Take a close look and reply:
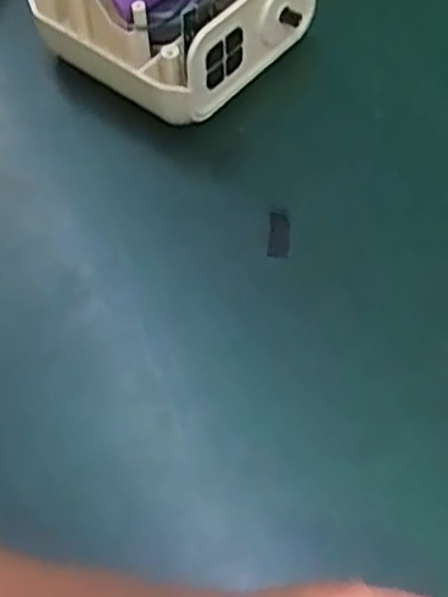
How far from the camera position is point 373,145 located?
31.0 cm

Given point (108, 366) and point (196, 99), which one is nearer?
point (108, 366)

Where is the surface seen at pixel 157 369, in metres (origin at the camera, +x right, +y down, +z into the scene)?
(-0.022, 0.024, 0.270)

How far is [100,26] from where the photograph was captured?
32.7 centimetres

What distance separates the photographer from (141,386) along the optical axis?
266mm

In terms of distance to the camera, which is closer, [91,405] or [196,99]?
[91,405]

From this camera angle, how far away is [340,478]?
0.833ft

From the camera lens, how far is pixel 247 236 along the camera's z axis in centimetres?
29.8

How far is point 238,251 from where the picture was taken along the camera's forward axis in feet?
0.968

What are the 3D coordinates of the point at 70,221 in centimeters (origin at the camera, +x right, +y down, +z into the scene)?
(-5.9, -2.9, 30.4)

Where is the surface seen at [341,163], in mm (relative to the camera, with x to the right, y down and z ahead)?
(45, -51, 308)

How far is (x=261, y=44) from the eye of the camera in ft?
1.077

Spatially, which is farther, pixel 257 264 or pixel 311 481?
pixel 257 264

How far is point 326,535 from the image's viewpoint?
0.246 meters

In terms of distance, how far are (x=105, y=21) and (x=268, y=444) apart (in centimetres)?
18.2

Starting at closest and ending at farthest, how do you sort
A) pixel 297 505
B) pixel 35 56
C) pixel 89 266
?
1. pixel 297 505
2. pixel 89 266
3. pixel 35 56

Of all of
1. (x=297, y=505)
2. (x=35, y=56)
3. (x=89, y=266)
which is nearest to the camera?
(x=297, y=505)

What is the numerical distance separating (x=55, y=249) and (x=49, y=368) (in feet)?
0.154

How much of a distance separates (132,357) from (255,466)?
55 mm

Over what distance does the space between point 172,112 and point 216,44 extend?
1.25 inches

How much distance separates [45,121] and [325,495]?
0.634 ft

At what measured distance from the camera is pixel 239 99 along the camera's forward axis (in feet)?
1.120
